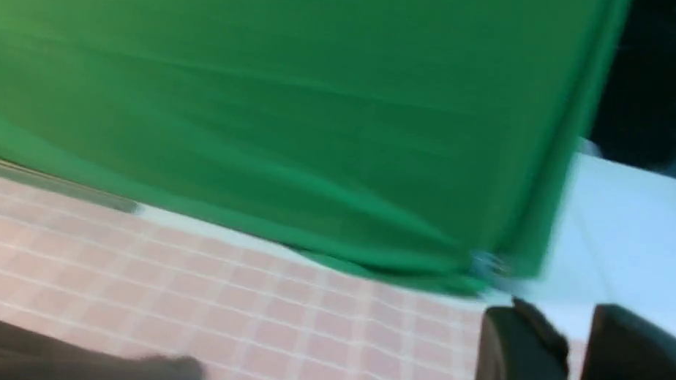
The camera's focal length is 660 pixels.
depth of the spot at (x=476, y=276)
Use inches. 28.3
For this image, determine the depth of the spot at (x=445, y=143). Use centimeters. 65.9
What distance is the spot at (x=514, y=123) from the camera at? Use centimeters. 63.9
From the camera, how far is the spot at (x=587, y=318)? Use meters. 0.724
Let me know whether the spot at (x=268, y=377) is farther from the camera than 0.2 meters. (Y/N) Y
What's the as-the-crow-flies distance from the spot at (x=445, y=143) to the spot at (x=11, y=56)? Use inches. 18.2
